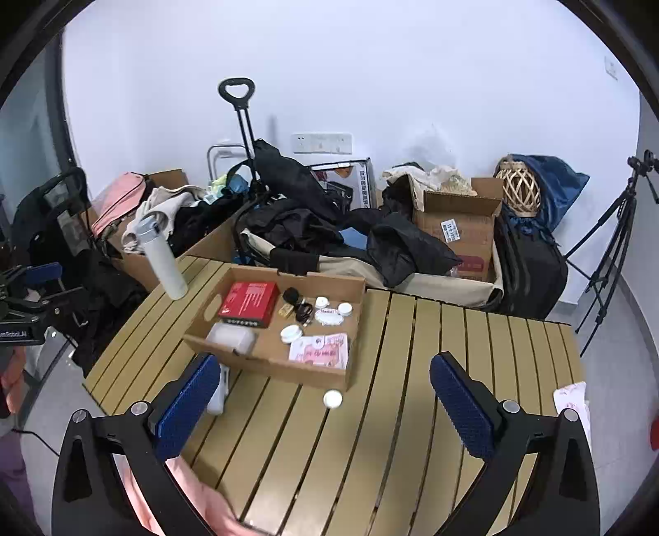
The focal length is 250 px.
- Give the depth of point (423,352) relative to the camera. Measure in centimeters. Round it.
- 44 centimeters
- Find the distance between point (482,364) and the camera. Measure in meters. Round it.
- 0.40 meters
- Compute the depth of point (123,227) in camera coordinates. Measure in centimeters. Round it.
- 100 centimeters
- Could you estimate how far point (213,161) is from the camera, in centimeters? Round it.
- 109 centimeters
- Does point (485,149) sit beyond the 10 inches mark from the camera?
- yes
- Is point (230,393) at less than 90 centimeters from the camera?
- yes
